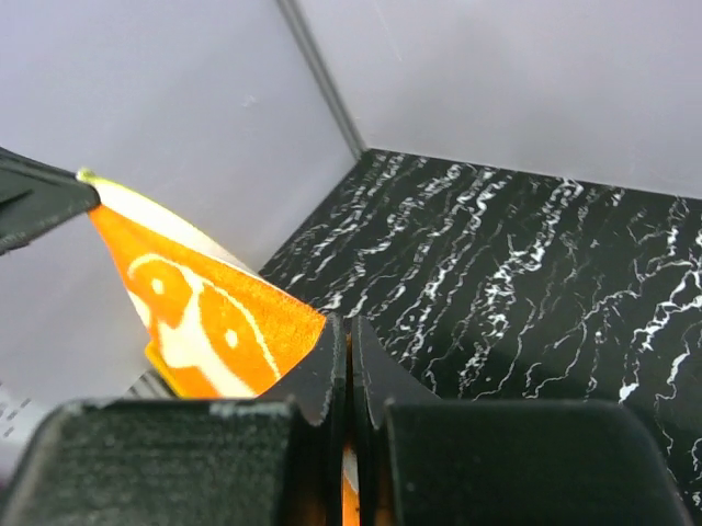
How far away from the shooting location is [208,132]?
2.771ft

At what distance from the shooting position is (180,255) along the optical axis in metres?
0.203

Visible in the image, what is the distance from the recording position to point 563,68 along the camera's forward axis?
0.625m

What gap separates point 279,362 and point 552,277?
60.7cm

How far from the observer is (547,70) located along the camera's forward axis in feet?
2.107

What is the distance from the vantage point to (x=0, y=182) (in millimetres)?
243

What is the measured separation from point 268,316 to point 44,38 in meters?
0.727

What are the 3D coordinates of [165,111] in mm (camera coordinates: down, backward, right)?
(-285, -777, -347)

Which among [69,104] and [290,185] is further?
[290,185]

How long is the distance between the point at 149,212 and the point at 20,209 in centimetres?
8.5

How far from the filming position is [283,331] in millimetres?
163

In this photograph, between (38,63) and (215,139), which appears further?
(215,139)

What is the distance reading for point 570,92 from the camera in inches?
25.53

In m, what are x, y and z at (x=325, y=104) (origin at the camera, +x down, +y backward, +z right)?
(-0.386, -1.015, -0.071)

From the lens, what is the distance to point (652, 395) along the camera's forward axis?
1.696 ft

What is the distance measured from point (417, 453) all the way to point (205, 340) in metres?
0.179

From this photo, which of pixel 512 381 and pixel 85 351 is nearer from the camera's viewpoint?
pixel 512 381
